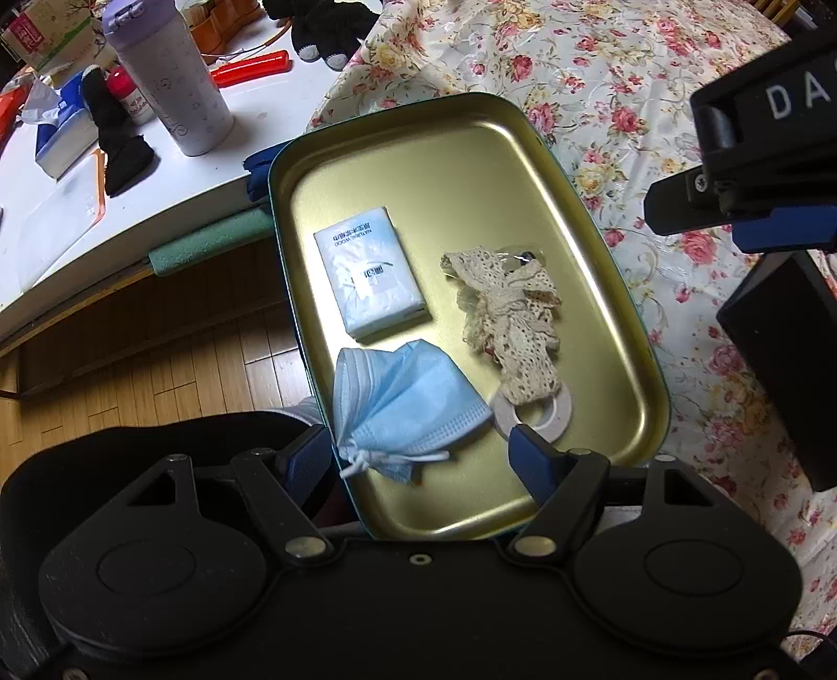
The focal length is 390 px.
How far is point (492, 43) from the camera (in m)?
0.270
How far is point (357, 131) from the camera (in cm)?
26.6
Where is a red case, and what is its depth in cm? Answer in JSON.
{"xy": [251, 68], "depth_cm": 31.0}
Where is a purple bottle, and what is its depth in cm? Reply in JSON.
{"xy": [167, 78], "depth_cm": 20.3}
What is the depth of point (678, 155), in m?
0.204
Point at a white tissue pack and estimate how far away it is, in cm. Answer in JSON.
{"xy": [369, 276], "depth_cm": 23.0}
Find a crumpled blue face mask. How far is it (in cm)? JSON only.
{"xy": [403, 408], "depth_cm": 19.9}
